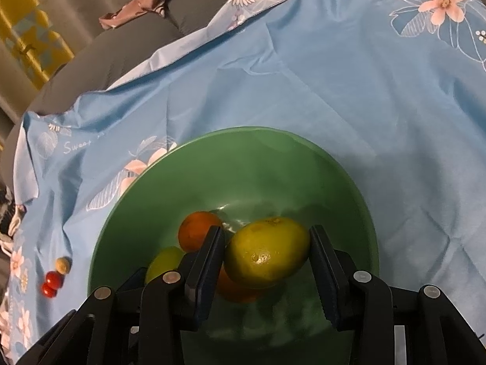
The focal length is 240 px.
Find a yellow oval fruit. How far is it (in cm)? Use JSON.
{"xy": [269, 249], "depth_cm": 10.2}
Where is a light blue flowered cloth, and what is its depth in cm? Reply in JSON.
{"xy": [382, 60], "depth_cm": 29.6}
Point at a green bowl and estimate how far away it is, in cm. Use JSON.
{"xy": [273, 352], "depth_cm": 13.8}
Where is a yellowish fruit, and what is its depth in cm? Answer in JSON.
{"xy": [169, 260], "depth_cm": 13.4}
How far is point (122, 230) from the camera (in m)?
0.179
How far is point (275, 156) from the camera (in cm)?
17.7
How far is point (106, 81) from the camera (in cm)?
44.3
